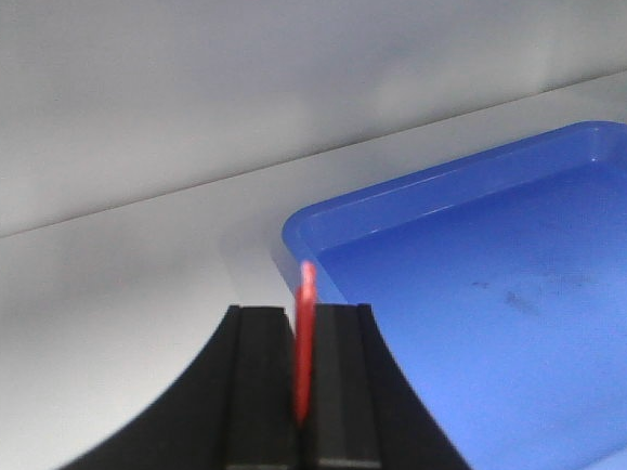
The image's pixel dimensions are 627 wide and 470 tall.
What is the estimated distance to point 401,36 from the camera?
532 millimetres

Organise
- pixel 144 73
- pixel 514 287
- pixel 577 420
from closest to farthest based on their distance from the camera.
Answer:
pixel 577 420 → pixel 514 287 → pixel 144 73

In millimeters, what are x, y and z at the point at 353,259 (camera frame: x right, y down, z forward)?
(30, 18, 402)

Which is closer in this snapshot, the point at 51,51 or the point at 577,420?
the point at 577,420

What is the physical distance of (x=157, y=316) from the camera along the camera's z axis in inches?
14.94

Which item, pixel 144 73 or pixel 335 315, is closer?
pixel 335 315

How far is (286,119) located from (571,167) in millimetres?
268

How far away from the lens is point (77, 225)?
48.8 centimetres

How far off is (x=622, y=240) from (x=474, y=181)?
114 mm

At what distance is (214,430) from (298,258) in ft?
0.947

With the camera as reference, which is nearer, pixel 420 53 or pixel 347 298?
pixel 347 298

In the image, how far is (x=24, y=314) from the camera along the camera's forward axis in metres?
0.395

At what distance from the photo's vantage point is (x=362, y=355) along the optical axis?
9.8 centimetres

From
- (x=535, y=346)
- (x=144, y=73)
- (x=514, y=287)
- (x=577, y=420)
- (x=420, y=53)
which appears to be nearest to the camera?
(x=577, y=420)

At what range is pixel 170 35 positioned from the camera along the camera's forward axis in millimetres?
449

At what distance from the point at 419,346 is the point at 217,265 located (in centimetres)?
17.1

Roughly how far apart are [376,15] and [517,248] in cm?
26.5

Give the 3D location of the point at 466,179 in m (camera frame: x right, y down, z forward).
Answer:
(0.127, -0.047, 0.445)

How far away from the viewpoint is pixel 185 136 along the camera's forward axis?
505 millimetres

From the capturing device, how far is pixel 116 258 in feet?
1.447

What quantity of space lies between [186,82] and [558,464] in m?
0.400

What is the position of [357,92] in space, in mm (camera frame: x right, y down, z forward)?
(46, -148, 549)

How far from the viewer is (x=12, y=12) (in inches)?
15.64
